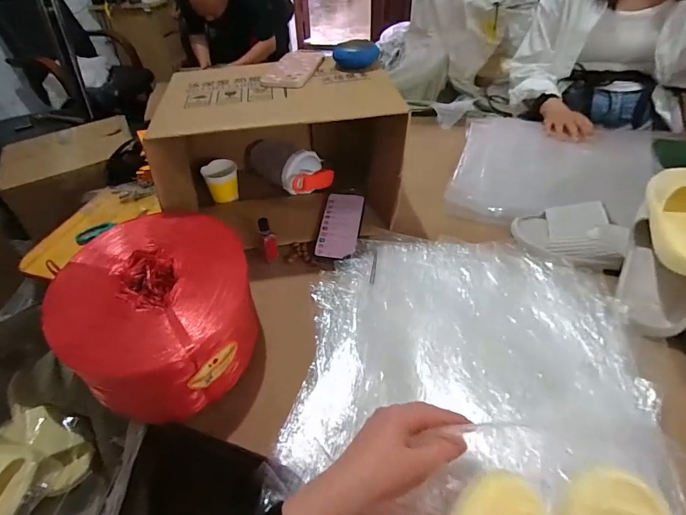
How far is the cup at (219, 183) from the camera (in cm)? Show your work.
Opposite edges: (219, 158), (219, 204)
True span across the line of sight ≈ 9.3 cm
Span in the image = 204 - 158 = 46 px
Focal length ≈ 390 px
Depth = focal length · true span / span in the image = 390 · 9.3 / 46 = 78.8 cm
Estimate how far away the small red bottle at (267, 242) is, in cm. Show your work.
Opposite edges: (261, 217), (273, 261)
True span across the line of sight ≈ 7.8 cm
Span in the image = √((273 - 261)² + (261 - 217)²) = 46 px
Depth = focal length · true span / span in the image = 390 · 7.8 / 46 = 66.1 cm
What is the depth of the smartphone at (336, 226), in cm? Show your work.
Opposite edges: (347, 194), (332, 259)
True span across the line of sight ≈ 12.5 cm
Span in the image = √((347 - 332)² + (259 - 194)²) = 67 px
Depth = focal length · true span / span in the image = 390 · 12.5 / 67 = 72.8 cm
